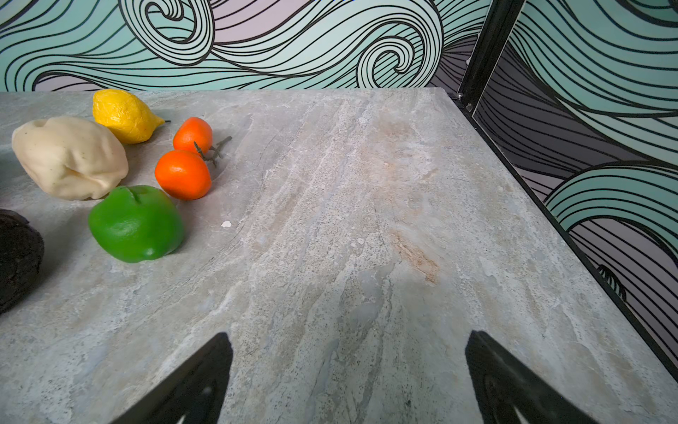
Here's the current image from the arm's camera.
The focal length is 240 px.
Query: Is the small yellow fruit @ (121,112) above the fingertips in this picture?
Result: yes
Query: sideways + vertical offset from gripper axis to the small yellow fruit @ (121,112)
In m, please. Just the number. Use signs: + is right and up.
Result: -0.23, 0.06
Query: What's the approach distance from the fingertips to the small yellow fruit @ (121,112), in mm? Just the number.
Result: 204
